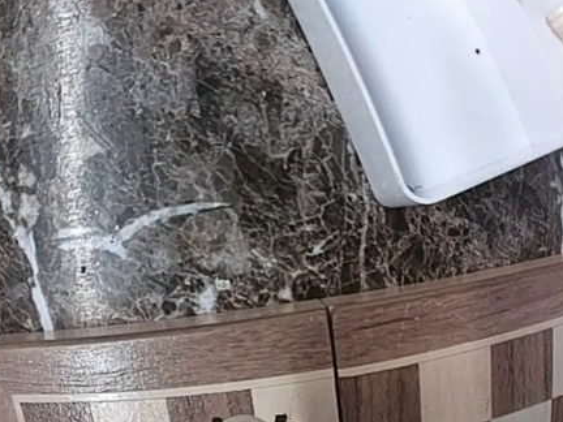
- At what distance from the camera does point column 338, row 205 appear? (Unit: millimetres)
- 173 millimetres.
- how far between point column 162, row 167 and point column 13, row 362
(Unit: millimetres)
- 96 millimetres.
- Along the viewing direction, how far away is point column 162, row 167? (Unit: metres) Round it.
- 0.17 metres.
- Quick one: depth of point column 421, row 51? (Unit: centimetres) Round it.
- 18 centimetres.
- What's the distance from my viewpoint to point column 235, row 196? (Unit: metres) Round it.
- 0.17 metres.
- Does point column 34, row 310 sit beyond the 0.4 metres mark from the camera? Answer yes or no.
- No.
